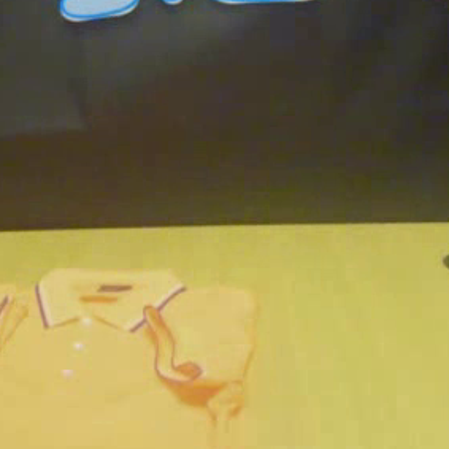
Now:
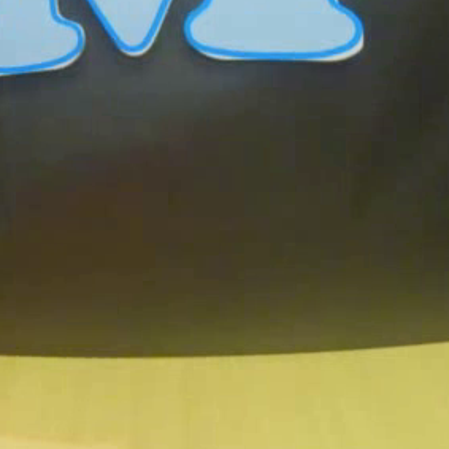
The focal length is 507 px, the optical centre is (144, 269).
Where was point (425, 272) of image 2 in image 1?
[404, 158]
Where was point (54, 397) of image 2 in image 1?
[122, 248]
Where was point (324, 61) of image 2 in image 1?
[299, 1]
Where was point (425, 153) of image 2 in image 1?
[388, 65]
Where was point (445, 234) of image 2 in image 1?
[414, 127]
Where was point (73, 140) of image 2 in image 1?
[135, 63]
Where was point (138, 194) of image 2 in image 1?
[181, 98]
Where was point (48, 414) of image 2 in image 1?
[117, 257]
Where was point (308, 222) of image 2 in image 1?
[304, 117]
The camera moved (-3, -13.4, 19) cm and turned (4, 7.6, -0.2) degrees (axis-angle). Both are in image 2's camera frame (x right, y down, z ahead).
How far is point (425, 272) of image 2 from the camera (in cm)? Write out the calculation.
Same point in image 1: (404, 158)
Lens distortion: too large to triangulate
Estimated depth ≈ 49.8 cm
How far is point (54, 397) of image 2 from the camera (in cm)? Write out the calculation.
Same point in image 1: (122, 248)
Lens distortion: too large to triangulate
Estimated depth ≈ 49.9 cm
